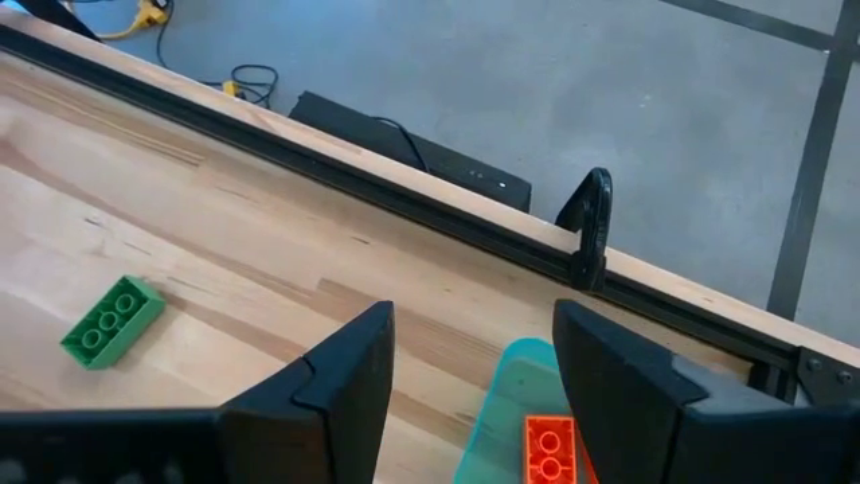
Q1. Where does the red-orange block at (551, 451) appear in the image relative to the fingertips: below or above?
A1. below

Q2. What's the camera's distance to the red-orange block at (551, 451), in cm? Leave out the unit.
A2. 29.7

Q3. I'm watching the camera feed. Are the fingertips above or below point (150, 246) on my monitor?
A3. below

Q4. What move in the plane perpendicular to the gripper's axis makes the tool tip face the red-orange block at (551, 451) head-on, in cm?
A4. right: 6.7, down: 18.2

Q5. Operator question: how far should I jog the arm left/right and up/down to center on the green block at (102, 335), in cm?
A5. left: 26.1, down: 12.1

